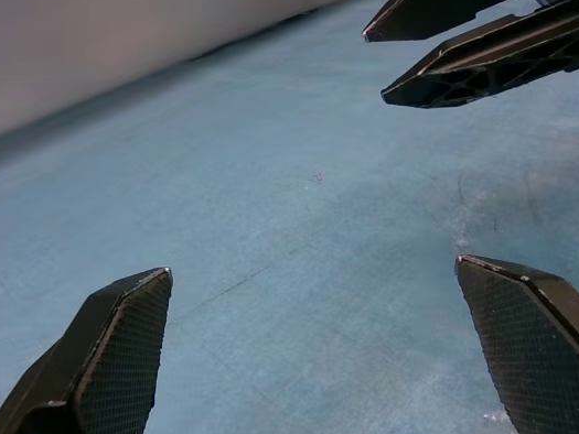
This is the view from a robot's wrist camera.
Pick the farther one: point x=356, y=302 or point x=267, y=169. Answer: Point x=267, y=169.
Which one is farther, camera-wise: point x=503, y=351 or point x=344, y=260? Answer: Point x=344, y=260.
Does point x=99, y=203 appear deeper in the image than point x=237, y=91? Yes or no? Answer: No.
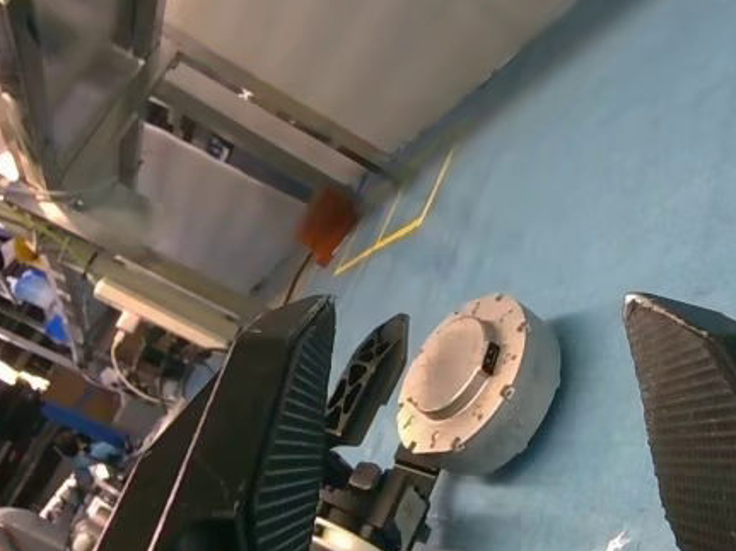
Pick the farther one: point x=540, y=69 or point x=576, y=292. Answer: Point x=540, y=69.
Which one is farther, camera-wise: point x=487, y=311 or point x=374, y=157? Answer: Point x=374, y=157.
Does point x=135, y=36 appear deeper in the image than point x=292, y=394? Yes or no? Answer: Yes.
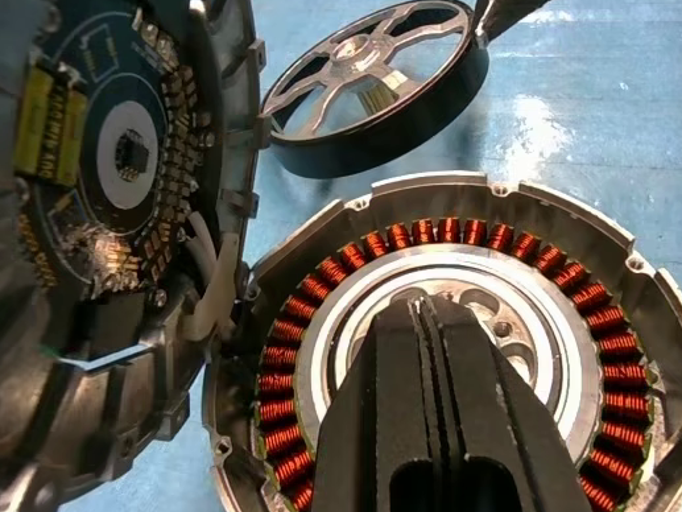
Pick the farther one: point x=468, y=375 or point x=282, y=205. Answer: Point x=282, y=205.
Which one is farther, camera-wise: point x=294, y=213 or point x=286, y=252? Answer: Point x=294, y=213.
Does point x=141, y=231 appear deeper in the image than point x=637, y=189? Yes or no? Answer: No.
